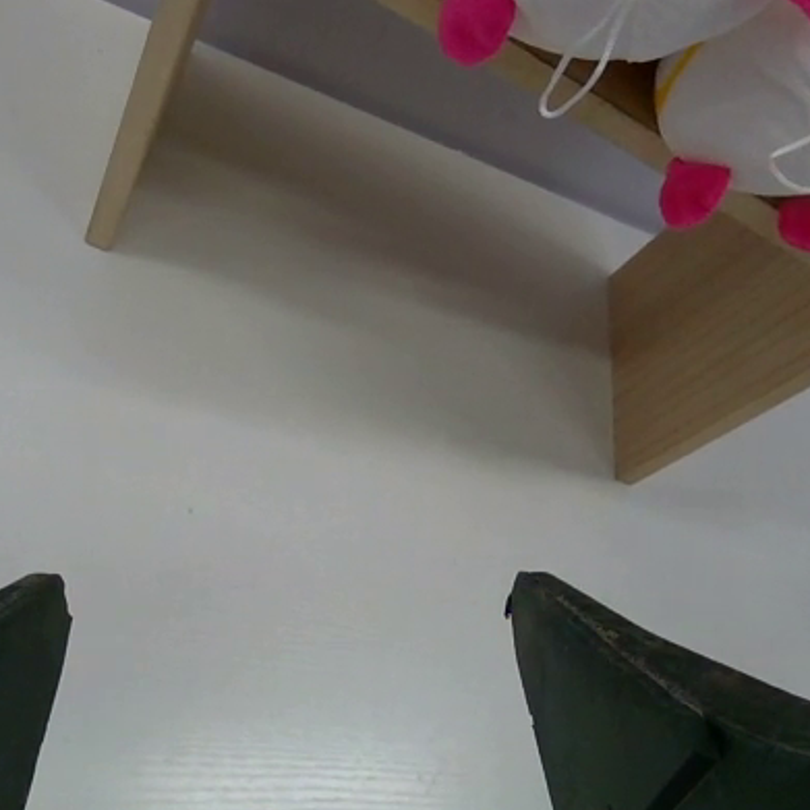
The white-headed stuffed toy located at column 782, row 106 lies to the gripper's right.
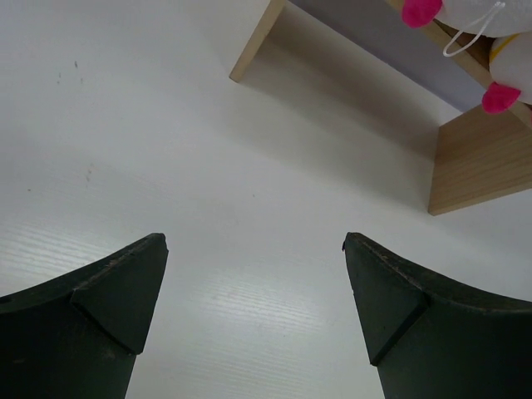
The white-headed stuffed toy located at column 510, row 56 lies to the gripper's right.
